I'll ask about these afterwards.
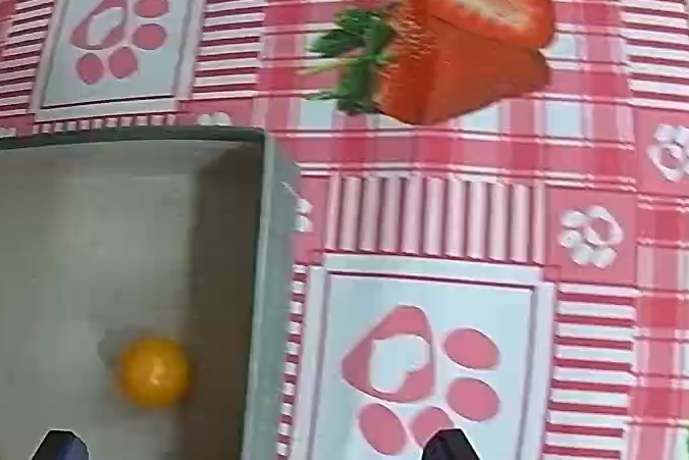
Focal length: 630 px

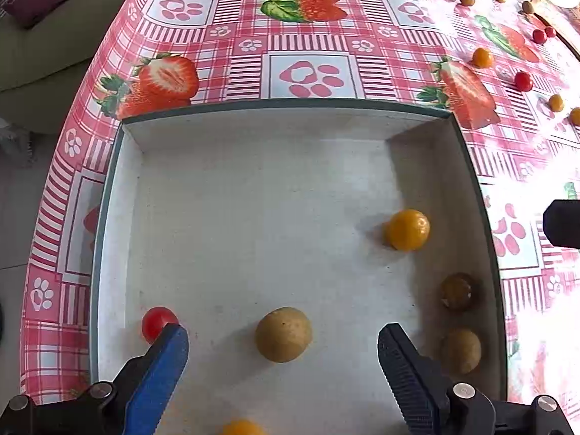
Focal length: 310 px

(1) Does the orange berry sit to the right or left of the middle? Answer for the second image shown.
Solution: right
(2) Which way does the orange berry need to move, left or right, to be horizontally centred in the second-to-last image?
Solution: right
